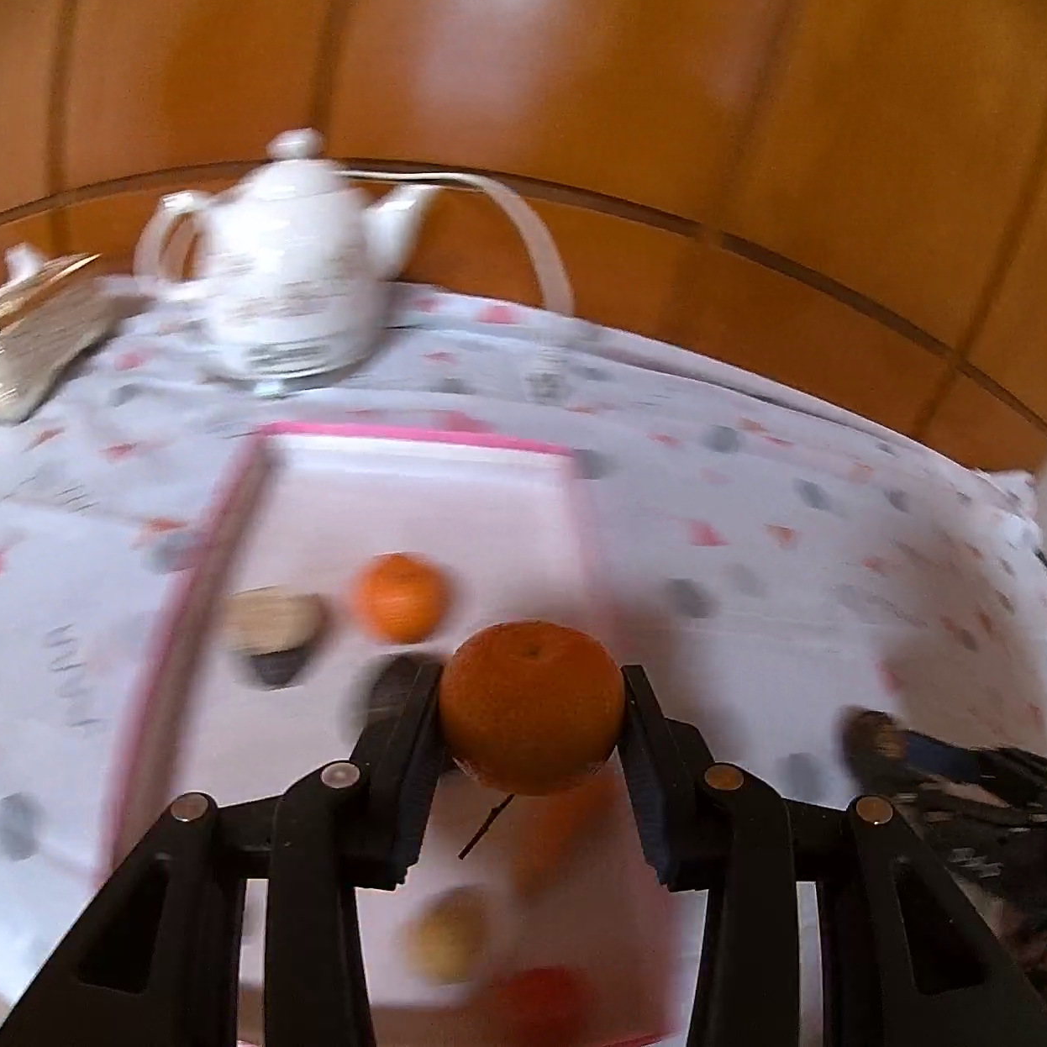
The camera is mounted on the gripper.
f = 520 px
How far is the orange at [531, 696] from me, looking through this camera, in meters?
About 0.097 m
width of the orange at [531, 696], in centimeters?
About 3.7 cm
